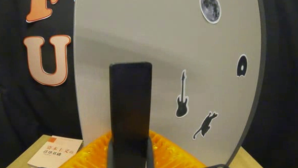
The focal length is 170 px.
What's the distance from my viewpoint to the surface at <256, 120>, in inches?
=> It's roughly 36in from the lens.
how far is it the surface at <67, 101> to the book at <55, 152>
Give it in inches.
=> About 13in, straight-line.
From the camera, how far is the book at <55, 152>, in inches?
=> 26in.
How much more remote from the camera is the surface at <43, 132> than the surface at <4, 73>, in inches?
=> Something like 5in.
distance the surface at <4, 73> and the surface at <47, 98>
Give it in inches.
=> Roughly 14in in a straight line.
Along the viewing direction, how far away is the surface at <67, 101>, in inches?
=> Around 32in.
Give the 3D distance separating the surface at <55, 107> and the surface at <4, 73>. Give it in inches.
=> approx 17in
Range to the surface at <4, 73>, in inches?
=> Close to 29in.
